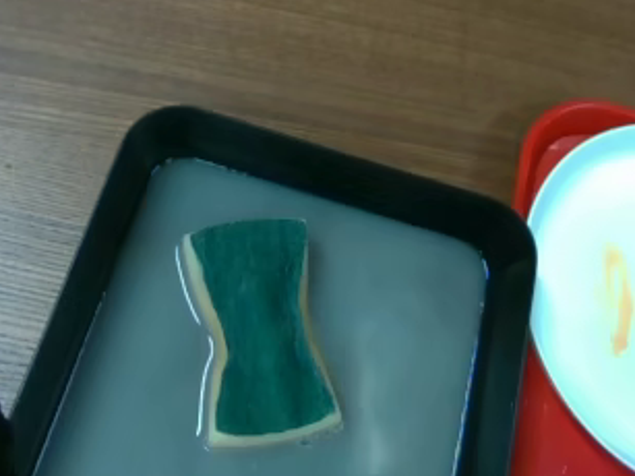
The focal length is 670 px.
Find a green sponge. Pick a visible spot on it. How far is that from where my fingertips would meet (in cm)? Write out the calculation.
Where the fingertips would meet: at (339, 423), depth ≈ 9.5 cm
Green sponge: at (269, 402), depth ≈ 26.5 cm
Ahead = object depth − fingertip depth = 26.5 − 9.5 = 17.0 cm
Right of the fingertips ≈ -2.9 cm
Down from the fingertips ≈ 5.2 cm
Distance = √(ahead² + right² + down²) = √(17.0² + (-2.9)² + 5.2²) = 18.0 cm
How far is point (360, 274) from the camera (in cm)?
31.9
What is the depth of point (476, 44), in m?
0.39
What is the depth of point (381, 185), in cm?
31.0
